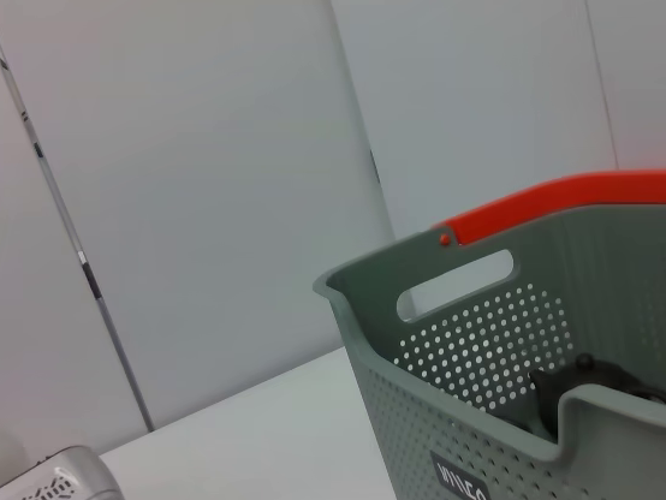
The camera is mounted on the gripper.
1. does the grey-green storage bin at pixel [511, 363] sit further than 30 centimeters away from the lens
Yes
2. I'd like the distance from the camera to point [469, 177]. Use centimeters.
77.2
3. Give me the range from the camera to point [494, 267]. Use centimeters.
80.5
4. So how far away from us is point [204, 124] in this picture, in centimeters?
86.7
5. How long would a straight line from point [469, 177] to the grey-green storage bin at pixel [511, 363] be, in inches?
9.3
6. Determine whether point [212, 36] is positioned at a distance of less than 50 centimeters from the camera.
No
